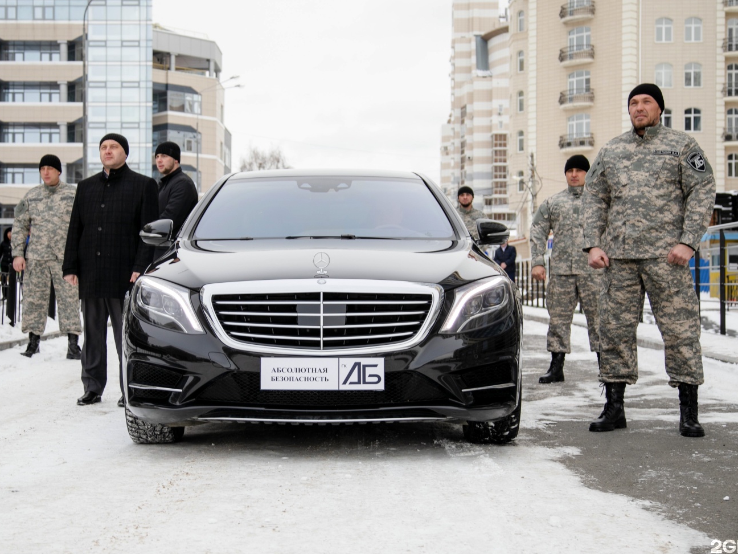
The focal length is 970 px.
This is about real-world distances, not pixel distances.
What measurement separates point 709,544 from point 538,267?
5.67m

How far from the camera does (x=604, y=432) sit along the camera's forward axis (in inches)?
227

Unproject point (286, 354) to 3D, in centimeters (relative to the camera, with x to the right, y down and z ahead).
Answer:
(-40, 37, 467)

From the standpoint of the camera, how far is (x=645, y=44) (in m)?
55.4

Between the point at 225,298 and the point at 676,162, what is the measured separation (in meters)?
2.80

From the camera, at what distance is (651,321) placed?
52.6ft

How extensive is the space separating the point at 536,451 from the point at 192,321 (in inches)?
75.4

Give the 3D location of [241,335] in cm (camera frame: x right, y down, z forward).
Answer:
(-62, 29, 474)

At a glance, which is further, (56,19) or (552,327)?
(56,19)

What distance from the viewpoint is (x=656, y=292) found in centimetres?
577

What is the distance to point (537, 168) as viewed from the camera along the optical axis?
199 feet

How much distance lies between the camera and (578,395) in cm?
760

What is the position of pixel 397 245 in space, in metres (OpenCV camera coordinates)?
(0.16, -0.17, 5.43)

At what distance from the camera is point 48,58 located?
79.4 metres

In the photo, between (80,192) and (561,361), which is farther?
(561,361)

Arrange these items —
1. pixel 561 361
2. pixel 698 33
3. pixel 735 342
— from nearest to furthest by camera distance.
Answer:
pixel 561 361 → pixel 735 342 → pixel 698 33

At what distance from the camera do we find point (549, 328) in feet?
28.1

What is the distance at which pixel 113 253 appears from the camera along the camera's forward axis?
6.81 metres

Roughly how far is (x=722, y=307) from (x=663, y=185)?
26.0ft

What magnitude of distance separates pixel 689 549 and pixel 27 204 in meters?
8.80

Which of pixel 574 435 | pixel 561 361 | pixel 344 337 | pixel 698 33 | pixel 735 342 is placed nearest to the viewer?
pixel 344 337

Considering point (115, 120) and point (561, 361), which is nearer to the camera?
point (561, 361)

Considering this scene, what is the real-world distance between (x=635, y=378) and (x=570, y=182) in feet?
11.5
